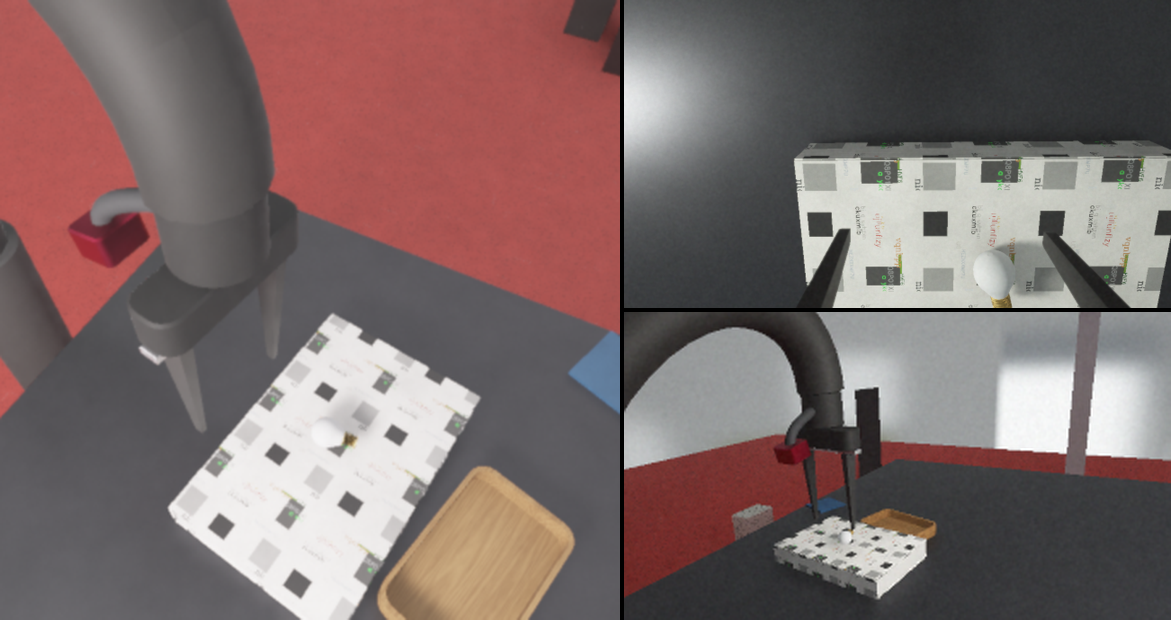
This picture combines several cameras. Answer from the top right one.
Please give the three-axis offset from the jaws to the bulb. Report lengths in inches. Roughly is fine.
The TCP reaches the bulb after a tool-frame translation of 1in to the right, 2in down and 2in forward.
